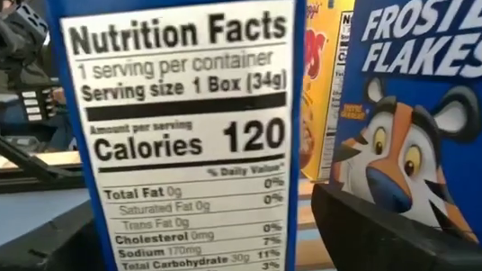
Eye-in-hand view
The way the blue cereal box at (411, 165) must go, vertically in the frame, to land at the yellow box at (331, 3) is up.
toward the yellow box at (331, 3), the camera-relative depth direction for the blue cereal box at (411, 165): farther
To line up with the yellow box at (331, 3), the gripper should sidestep right.
Horizontal side of the fingertips where the blue cereal box at (411, 165) appears: right
